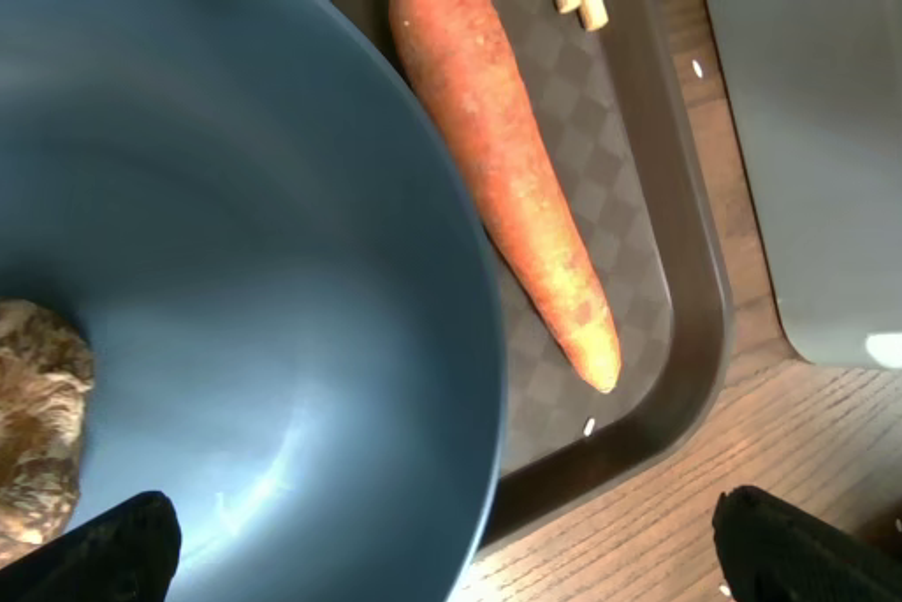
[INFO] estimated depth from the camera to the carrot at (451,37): 0.15m.
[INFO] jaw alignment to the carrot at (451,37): 0.00m to the right and 0.07m up.
